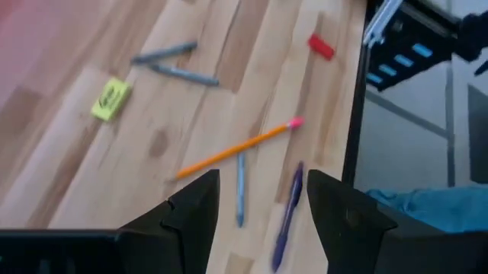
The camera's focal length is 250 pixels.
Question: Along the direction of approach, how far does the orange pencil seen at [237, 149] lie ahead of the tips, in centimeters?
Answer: 18.8

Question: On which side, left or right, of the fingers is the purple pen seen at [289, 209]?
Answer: right

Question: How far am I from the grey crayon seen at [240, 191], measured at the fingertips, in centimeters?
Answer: 19.2

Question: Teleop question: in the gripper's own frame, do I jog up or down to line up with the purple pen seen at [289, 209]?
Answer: down

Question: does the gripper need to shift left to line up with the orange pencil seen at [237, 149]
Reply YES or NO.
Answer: YES

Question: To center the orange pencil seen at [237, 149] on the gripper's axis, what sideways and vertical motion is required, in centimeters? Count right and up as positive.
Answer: [-2.1, -6.1]

